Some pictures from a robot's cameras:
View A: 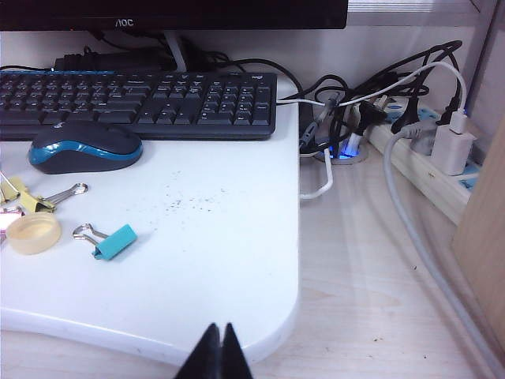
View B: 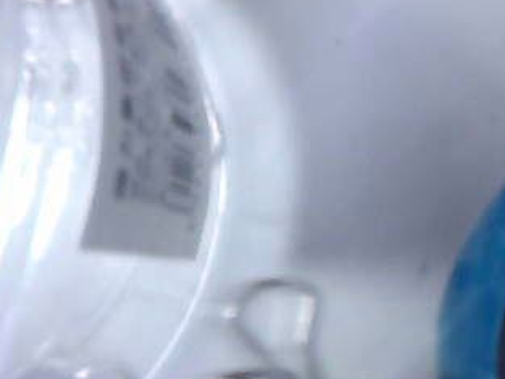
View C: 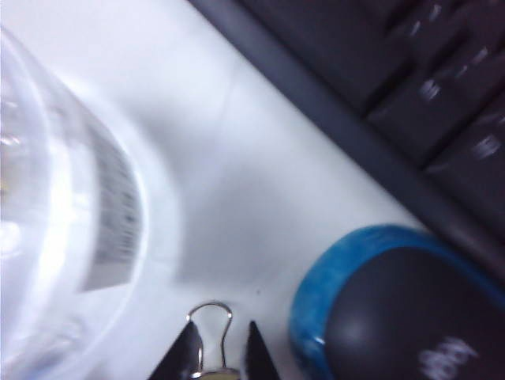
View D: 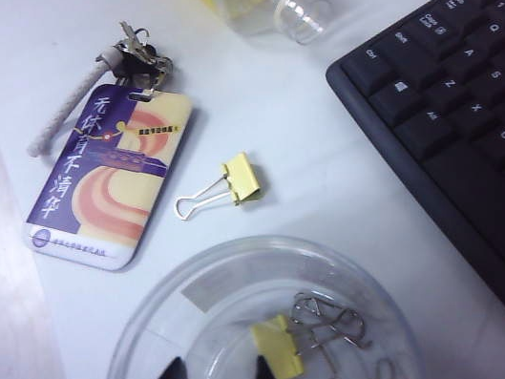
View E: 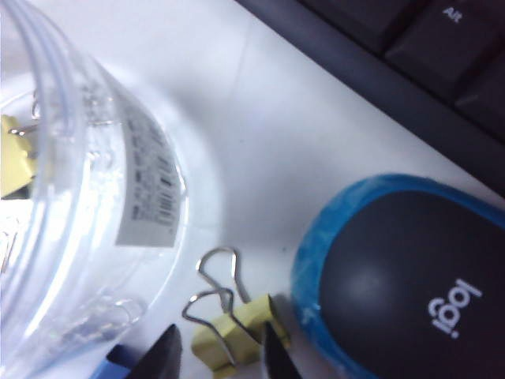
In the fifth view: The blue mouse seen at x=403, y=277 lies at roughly 7.9 centimetres from the camera.
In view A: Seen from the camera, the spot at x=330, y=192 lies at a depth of 40.2 centimetres.
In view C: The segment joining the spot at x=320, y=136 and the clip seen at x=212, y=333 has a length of 7.5 centimetres.
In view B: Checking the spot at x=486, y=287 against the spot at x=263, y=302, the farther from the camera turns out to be the spot at x=263, y=302.
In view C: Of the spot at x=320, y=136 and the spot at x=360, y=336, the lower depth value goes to the spot at x=360, y=336.
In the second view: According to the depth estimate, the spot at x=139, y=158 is 8.6 centimetres from the camera.
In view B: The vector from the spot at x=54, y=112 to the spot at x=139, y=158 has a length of 1.5 centimetres.
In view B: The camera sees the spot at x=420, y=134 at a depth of 11.6 centimetres.
